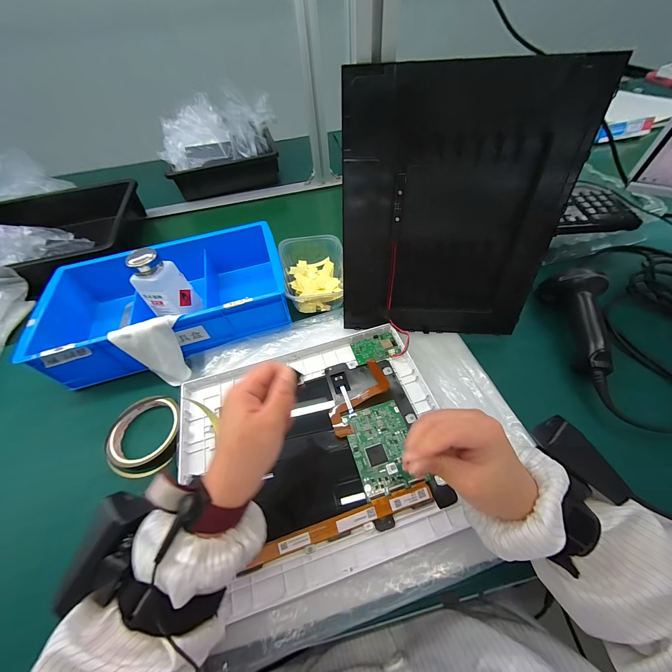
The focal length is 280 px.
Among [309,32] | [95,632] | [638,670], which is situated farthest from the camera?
[309,32]

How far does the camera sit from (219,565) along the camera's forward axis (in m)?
0.189

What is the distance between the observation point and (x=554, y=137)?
0.891ft

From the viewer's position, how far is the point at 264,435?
0.695 feet

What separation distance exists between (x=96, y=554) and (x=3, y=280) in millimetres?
576

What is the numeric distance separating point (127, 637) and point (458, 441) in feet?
0.813

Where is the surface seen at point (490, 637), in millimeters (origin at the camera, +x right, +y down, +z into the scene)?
(126, 246, 231)

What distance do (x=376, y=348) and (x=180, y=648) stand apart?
32.9cm

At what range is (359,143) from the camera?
0.946ft

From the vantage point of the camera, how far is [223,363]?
0.415m

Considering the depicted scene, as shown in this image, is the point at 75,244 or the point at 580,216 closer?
the point at 580,216

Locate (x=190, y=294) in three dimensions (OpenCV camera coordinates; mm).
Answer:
(-233, -67, 452)

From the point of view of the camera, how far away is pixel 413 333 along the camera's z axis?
42.5 centimetres

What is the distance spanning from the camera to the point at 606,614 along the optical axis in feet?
0.652

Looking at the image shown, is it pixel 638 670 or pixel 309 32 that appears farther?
pixel 309 32

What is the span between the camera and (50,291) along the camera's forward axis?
43.7 centimetres

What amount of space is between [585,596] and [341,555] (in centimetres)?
18.9

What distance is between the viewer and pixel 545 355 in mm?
386

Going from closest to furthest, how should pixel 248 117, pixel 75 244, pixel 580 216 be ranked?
1. pixel 580 216
2. pixel 75 244
3. pixel 248 117

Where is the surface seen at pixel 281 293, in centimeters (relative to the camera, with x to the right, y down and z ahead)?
(-7.6, -6.0, 39.4)

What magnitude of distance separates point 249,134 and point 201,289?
0.547m

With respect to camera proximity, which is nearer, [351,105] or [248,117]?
[351,105]

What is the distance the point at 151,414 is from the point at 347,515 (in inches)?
12.07
